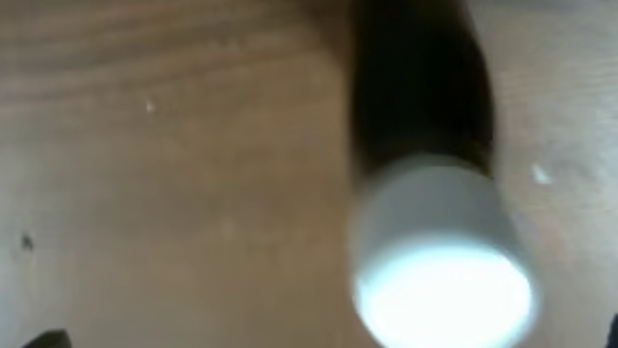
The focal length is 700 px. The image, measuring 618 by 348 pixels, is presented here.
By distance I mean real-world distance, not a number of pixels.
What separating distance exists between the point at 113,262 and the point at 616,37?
0.638 feet

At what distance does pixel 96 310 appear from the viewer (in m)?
0.289

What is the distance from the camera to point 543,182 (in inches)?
9.35

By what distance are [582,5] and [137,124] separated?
0.145 m

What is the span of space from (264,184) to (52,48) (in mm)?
83

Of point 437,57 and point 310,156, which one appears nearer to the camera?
point 437,57

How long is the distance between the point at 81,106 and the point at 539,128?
15.0cm

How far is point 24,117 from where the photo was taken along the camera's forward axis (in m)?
0.236

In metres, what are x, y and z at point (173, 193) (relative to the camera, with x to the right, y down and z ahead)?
(-0.048, 0.006, 0.251)

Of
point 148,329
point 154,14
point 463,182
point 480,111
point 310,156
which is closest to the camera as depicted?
point 463,182

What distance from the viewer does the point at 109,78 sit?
0.737 ft

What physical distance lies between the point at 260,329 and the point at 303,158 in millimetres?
86

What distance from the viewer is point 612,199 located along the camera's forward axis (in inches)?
9.44

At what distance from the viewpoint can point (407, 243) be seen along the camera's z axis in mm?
114

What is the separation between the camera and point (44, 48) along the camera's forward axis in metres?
0.220

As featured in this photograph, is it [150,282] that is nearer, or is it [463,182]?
[463,182]

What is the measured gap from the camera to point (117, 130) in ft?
0.776

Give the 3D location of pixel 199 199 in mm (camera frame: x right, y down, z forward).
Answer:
(-39, 9, 252)

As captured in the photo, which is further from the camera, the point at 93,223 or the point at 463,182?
the point at 93,223

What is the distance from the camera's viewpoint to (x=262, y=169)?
24.2 cm

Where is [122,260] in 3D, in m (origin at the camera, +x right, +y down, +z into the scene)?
(-0.071, 0.032, 0.272)

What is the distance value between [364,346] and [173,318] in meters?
0.077

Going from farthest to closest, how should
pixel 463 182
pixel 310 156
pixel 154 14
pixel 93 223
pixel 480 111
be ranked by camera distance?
1. pixel 93 223
2. pixel 310 156
3. pixel 154 14
4. pixel 480 111
5. pixel 463 182
